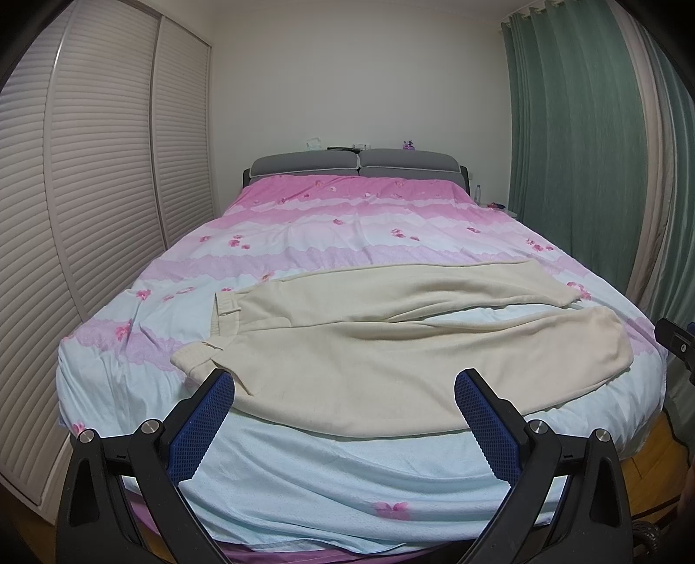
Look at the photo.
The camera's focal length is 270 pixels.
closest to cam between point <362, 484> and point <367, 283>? Point <362, 484>
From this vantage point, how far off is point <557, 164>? Around 1381 mm
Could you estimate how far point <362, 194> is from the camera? Around 1516 mm
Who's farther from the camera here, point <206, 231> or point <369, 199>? Point <369, 199>
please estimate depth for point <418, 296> Around 567 mm
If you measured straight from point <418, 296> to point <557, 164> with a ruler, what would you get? Around 1958 mm
